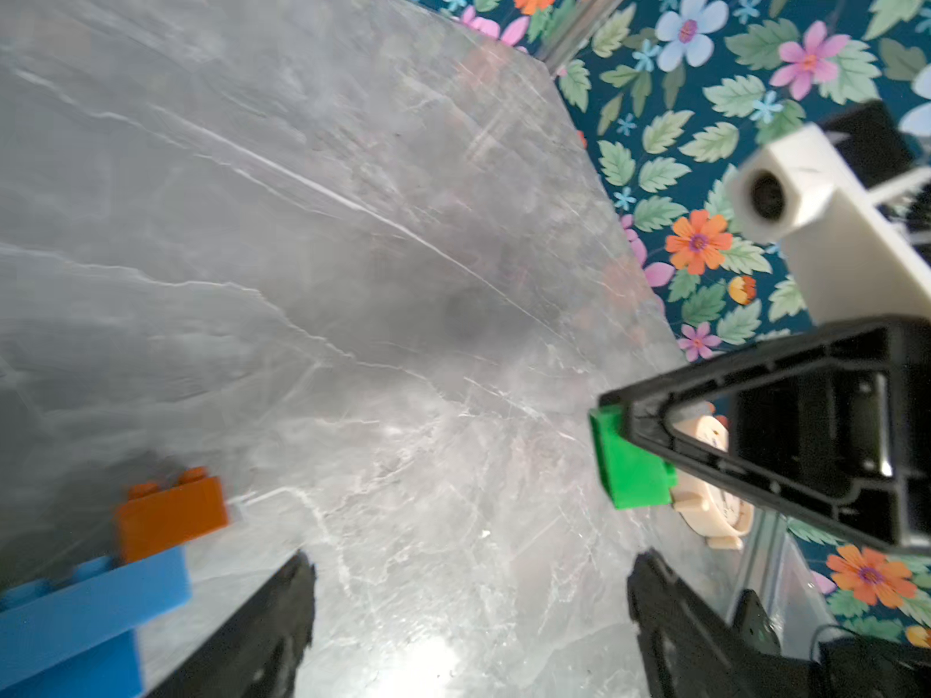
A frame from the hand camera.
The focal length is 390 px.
1. How far sideways must you move the gripper to be aligned with the longer light-blue studded brick at column 29, row 638? Reply in plain English.
Around 13.9 centimeters left.
2. Determine the left-right offset of the green brick at column 638, row 478 from the fingertips. Reply in plain English.
I'd say 5.3 centimeters right.
3. Given the gripper's current pointing direction, how far ahead of the fingertips is the longer light-blue studded brick at column 29, row 638? Reply in plain English.
0.7 centimeters in the pointing direction.
4. I want to point straight at the longer light-blue studded brick at column 29, row 638. In my camera view, up or down? Reply in plain English.
Direction: down.
5. how far forward along the tool axis is the green brick at column 638, row 478 relative to the finger tips
Reply in plain English.
Around 3.7 centimeters forward.
